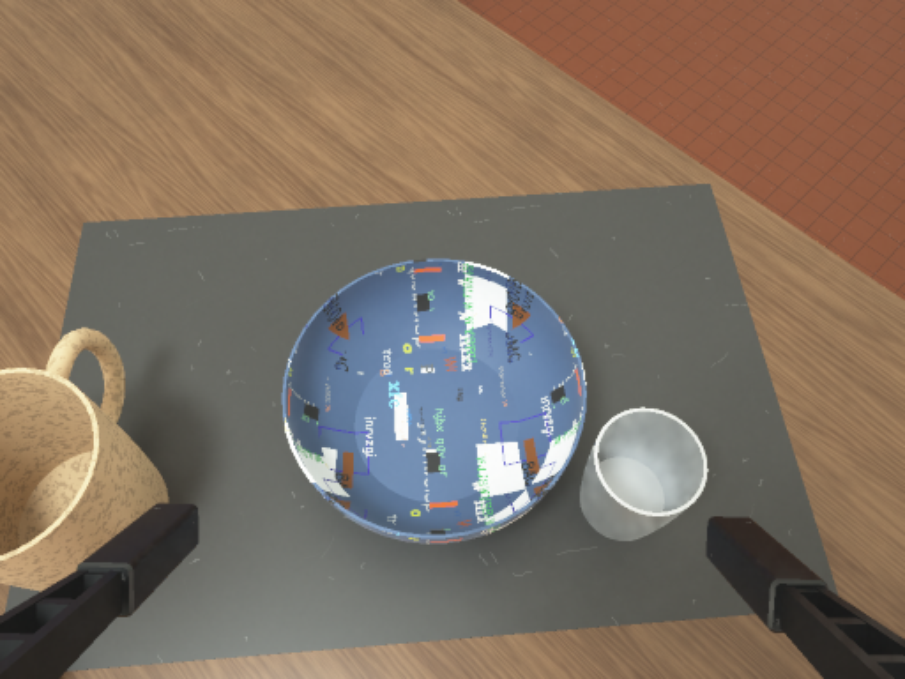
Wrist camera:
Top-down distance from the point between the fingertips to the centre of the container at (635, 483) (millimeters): 111
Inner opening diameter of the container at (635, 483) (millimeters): 46
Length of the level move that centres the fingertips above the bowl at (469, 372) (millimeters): 111
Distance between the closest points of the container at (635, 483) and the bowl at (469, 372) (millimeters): 7
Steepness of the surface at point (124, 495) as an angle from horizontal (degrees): 89
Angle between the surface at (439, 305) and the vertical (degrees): 36
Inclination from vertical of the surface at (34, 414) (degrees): 2
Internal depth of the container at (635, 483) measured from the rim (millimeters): 56
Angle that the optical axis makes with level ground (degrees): 62
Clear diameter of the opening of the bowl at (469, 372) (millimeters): 142
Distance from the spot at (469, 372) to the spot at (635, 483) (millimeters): 106
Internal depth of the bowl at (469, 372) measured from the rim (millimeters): 48
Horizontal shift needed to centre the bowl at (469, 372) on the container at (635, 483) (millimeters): 104
